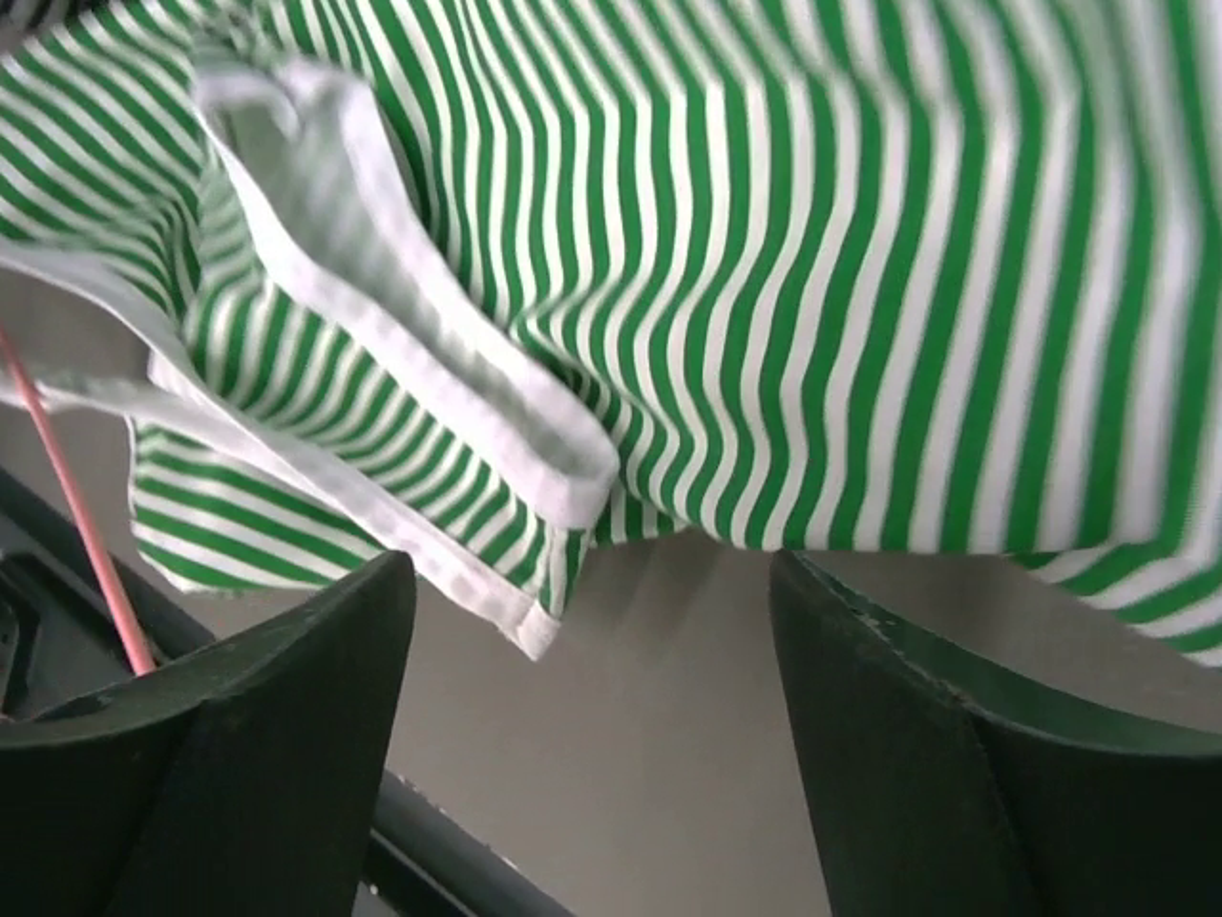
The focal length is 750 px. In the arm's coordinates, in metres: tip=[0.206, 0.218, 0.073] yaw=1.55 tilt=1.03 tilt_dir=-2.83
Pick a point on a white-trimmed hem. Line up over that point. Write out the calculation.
White-trimmed hem: pixel (499, 411)
Where the gripper would land: (698, 554)
Offset right in the picture ≈ -0.032 m
Offset up in the picture ≈ 0.034 m
Picture right, in the arm's axes = (cos(yaw), sin(yaw)) = (cos(1.55), sin(1.55)) = (0.021, 1.000)
Picture up, in the arm's axes = (-sin(yaw), cos(yaw)) = (-1.000, 0.021)
Move = offset right * picture right + offset up * picture up = -0.032 * (0.021, 1.000) + 0.034 * (-1.000, 0.021) = (-0.035, -0.031) m
Goal = tip + move = (0.206, 0.218) + (-0.035, -0.031) = (0.171, 0.187) m
Distance to move = sqrt((-0.035)^2 + (-0.031)^2) = 0.047 m
Lined up already (within 0.02 m)? 0.047 >= 0.02, so no
